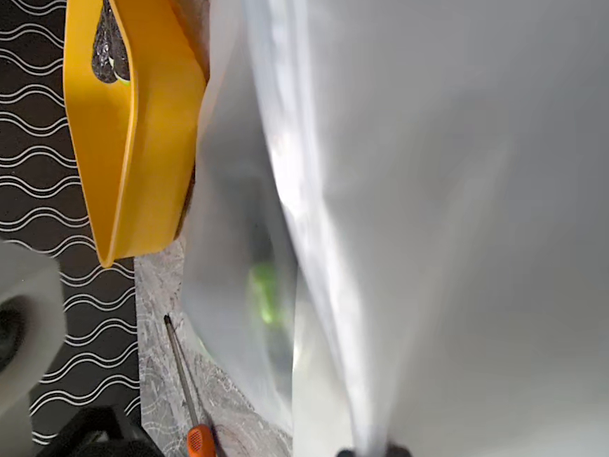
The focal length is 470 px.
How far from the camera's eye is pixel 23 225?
721 millimetres

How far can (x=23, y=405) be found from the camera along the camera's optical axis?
0.467 ft

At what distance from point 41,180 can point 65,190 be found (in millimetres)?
32

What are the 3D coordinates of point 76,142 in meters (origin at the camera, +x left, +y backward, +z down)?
(0.292, -0.668, -0.107)

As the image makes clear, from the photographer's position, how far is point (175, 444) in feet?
1.98

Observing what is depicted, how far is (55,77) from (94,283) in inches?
11.24

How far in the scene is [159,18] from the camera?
0.48 meters

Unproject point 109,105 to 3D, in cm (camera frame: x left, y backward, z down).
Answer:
(26.4, -70.0, -16.1)

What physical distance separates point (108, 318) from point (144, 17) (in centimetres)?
46.5

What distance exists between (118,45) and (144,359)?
39.2cm

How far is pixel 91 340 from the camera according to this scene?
0.76m

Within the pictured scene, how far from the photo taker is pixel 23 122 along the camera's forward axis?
723 millimetres

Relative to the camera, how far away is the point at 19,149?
72.0 cm

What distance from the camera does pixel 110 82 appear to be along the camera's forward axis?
0.70m

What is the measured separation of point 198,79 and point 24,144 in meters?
0.40

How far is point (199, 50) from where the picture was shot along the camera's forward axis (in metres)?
0.47

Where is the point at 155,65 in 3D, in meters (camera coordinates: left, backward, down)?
(0.122, -0.418, -0.129)
